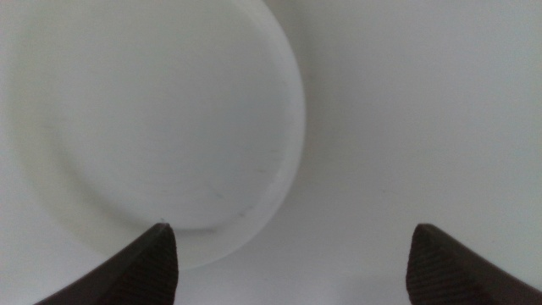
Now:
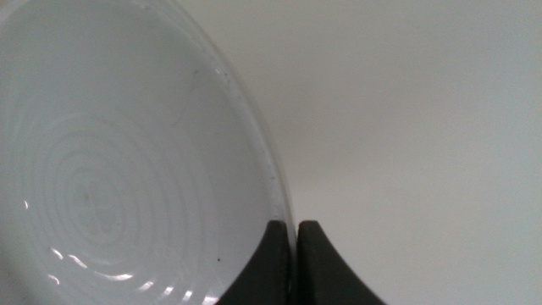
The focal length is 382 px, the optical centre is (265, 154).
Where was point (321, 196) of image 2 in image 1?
out of view
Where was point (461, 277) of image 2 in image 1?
out of view
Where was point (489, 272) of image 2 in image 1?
out of view
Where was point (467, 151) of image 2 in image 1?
out of view
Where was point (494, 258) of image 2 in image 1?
out of view
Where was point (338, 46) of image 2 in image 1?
out of view
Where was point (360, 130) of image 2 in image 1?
out of view
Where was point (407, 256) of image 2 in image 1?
out of view
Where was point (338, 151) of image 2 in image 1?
out of view
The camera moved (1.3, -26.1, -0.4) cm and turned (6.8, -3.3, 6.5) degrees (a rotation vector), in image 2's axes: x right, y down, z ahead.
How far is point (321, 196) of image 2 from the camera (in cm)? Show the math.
Match in image 1: out of view, so can't triangulate
Depth: about 20.5 cm
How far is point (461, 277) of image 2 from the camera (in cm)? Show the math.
Match in image 1: out of view, so can't triangulate
Depth: about 19.3 cm
